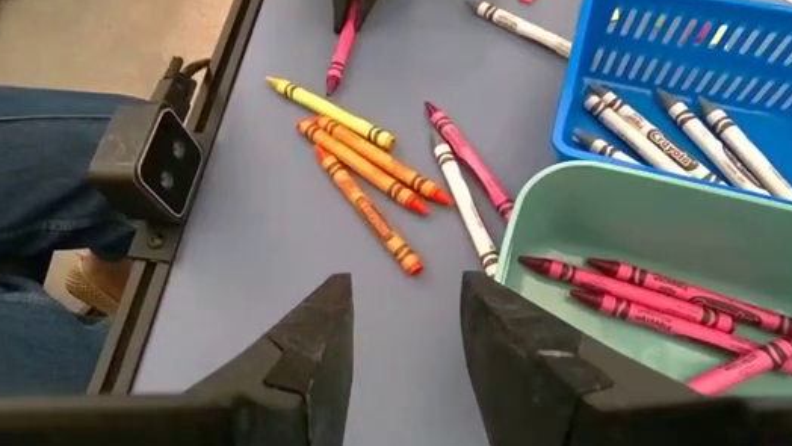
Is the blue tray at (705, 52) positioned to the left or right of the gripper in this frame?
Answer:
right
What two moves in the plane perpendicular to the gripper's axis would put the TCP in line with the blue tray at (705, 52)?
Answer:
right by 16.5 cm, up by 4.8 cm
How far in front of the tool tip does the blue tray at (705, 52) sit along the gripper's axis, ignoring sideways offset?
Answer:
17.1 cm
